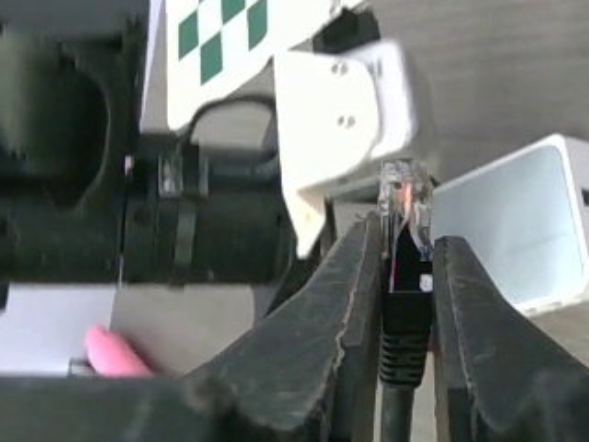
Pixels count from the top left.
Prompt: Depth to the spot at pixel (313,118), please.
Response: Estimated at 24.5 centimeters.

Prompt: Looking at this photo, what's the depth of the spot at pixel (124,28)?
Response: The spot at pixel (124,28) sits about 24.7 centimeters away.

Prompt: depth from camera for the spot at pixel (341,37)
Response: The spot at pixel (341,37) sits about 25.3 centimeters away.

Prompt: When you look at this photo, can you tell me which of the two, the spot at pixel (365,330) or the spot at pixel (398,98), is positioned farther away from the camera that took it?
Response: That would be the spot at pixel (398,98).

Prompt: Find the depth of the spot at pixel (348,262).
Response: Roughly 12.8 centimeters from the viewpoint.

